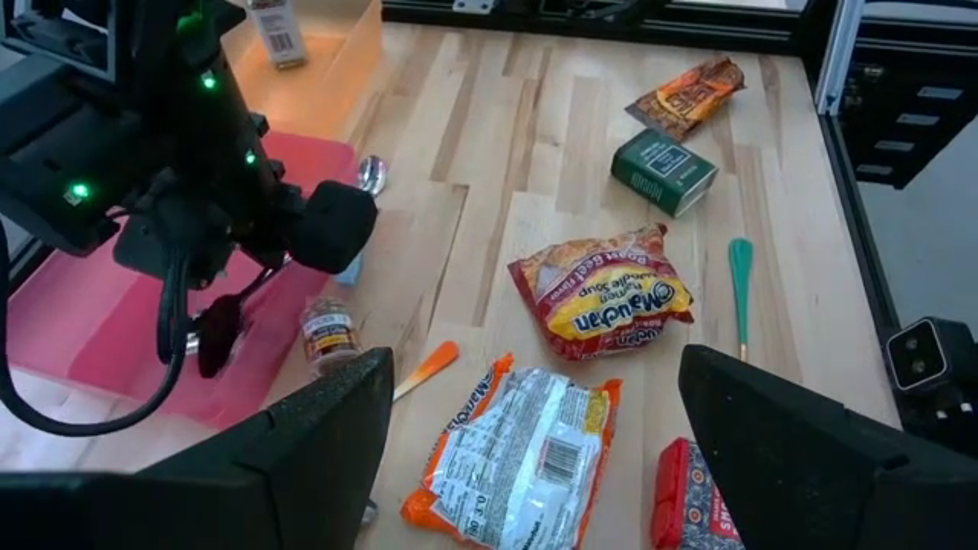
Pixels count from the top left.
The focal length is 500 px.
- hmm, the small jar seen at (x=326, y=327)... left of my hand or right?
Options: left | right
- left
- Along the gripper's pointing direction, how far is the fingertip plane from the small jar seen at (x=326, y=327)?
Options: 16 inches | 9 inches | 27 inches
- 9 inches
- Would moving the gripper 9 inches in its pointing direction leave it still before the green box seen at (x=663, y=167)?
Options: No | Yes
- Yes
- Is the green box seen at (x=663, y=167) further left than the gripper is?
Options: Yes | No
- No
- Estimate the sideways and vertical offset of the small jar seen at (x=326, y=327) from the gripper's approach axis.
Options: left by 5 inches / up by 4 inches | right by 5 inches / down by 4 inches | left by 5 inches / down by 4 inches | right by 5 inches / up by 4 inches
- left by 5 inches / down by 4 inches
